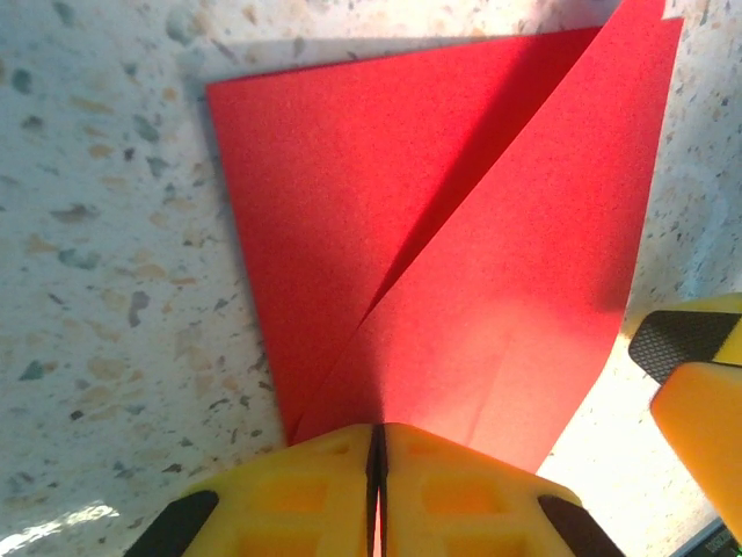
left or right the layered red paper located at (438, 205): Right.
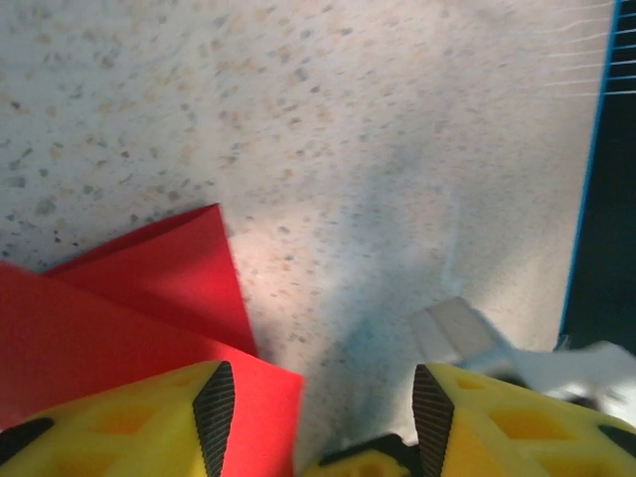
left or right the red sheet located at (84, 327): Left.
